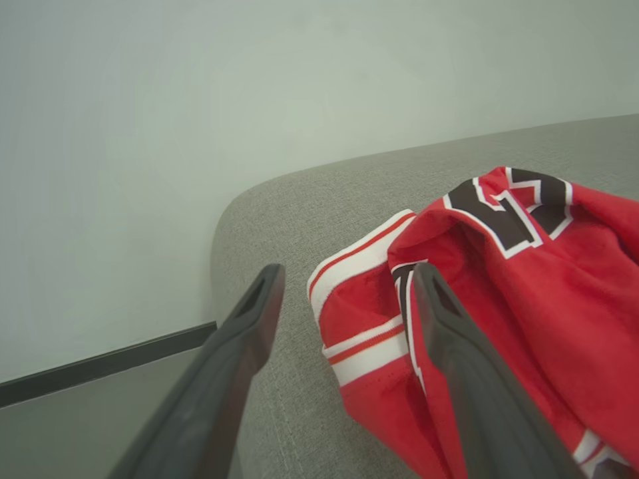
- Work out which of the point at (x=142, y=358) and the point at (x=269, y=430) is closer to the camera.
A. the point at (x=142, y=358)
B. the point at (x=269, y=430)
- B
- Distance from camera to the point at (x=68, y=90) minus distance to the point at (x=323, y=359): what is it?
A. 19.6 centimetres
B. 10.8 centimetres
- A
- Report the depth difference of the point at (x=96, y=309) with respect to the point at (x=363, y=48).
A. 12.0 centimetres
B. 18.0 centimetres
- A
- Let me know the depth of the point at (x=474, y=379).
A. 13.9 centimetres
B. 6.4 centimetres
- B
